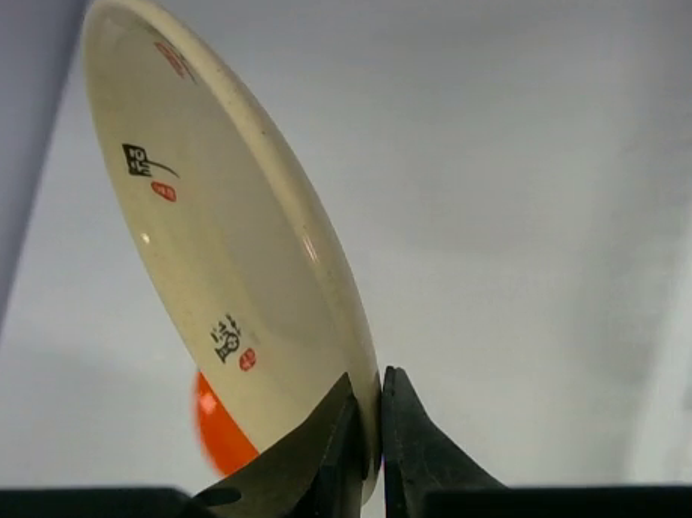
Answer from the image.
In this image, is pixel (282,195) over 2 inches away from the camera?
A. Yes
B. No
A
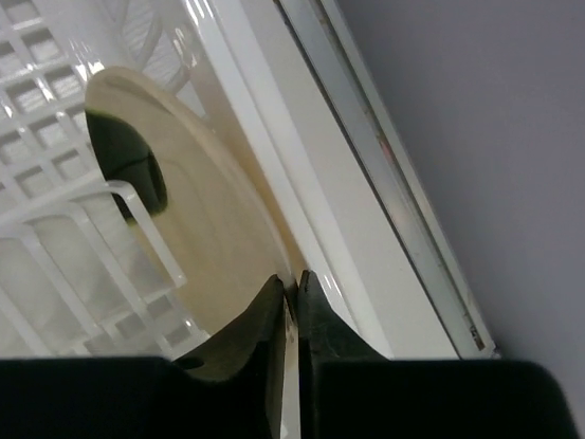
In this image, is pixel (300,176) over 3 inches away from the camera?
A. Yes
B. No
A
